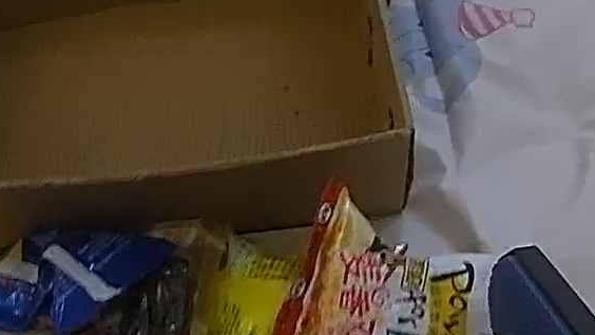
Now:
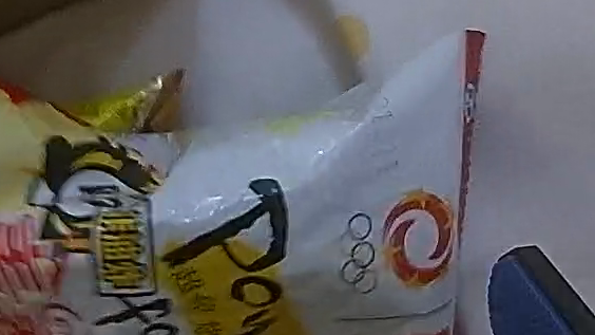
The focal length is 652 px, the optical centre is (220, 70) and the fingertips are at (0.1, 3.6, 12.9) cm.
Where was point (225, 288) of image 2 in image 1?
[448, 297]
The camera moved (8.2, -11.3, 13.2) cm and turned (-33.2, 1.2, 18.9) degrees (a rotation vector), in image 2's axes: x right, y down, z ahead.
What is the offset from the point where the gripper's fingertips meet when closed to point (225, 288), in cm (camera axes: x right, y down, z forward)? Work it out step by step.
In image 1: (448, 297)
Lens distortion: large, but it has little effect on this depth
Without the rotation = (448, 297) rotated by (33.2, -1.2, -18.9) degrees = (431, -171)
Parallax in y = -171 - 288 = -459 px
Pixels from centre = -171 - 70 = -241 px
Depth = (focal length · move down - pixels from centre · move ahead) / parallax = (652 · (-11.3) - (-241) · 13.2) / (-459) = (-7367.6 - (-3181.2)) / (-459) = -4186.4 / (-459) = 9.1 cm
Right of the camera = (x - centre x) · depth / focal length = (225 - 220) · 9.1 / 652 = 0.1 cm
Down from the camera = (y - centre y) · depth / focal length = (288 - 70) · 9.1 / 652 = 3.0 cm
Offset = (right, down, depth) - fingertips = (0.1, 3.0, 9.1) - (0.1, 3.6, 12.9) = (0.0, -0.6, -3.8) cm
Between the fingers? maybe
